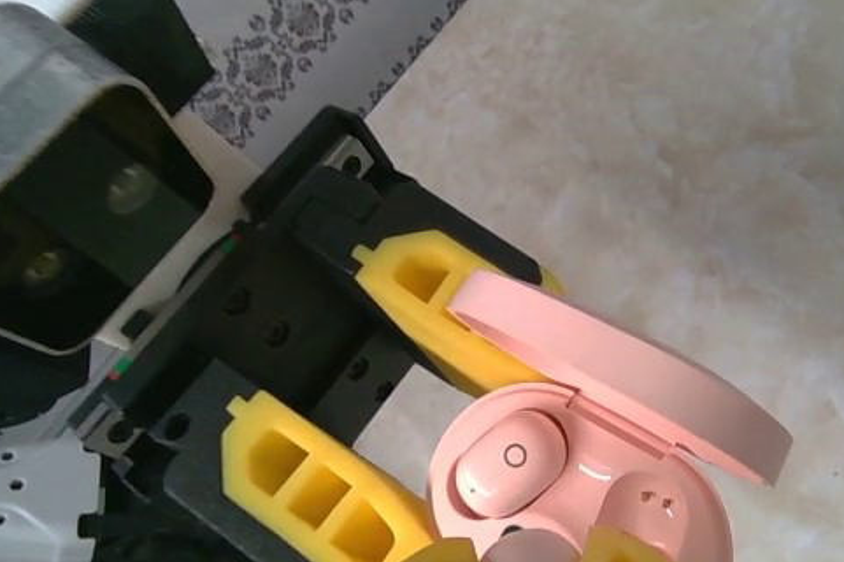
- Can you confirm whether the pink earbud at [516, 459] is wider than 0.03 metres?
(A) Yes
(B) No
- B
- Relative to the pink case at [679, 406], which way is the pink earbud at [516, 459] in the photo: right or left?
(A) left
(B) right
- A
